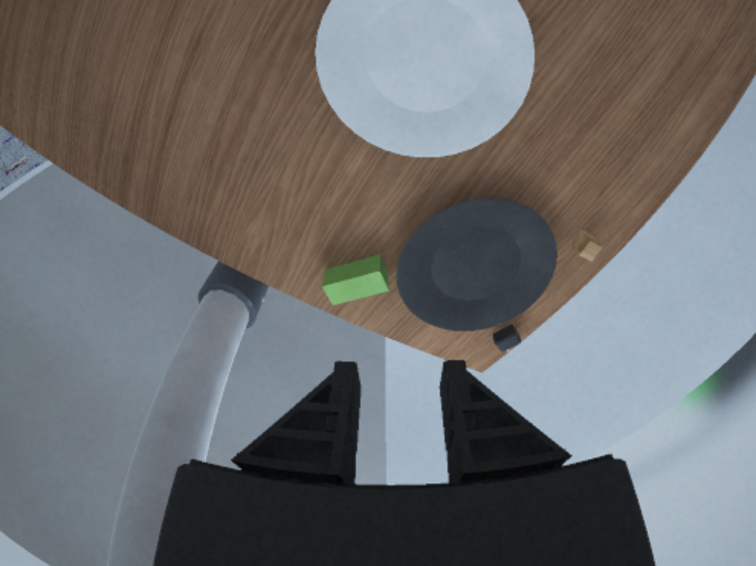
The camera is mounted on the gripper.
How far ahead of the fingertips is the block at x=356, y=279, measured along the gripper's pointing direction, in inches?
8.3in.
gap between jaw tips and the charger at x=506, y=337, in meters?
0.372m.
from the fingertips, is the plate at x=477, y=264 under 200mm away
No.
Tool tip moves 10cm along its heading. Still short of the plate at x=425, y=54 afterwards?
Yes.
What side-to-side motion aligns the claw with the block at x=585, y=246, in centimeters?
Right by 22.5cm.
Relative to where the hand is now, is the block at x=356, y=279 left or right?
Left.
